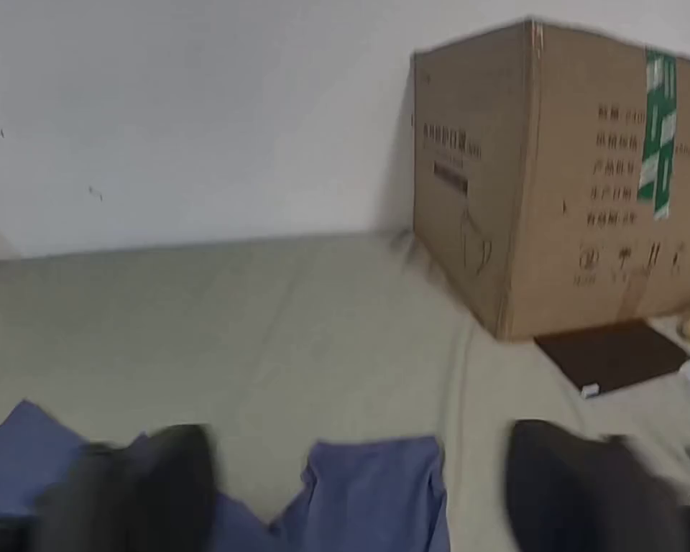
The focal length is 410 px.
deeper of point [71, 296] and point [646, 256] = point [71, 296]
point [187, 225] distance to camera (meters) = 1.12
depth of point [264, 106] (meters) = 1.01
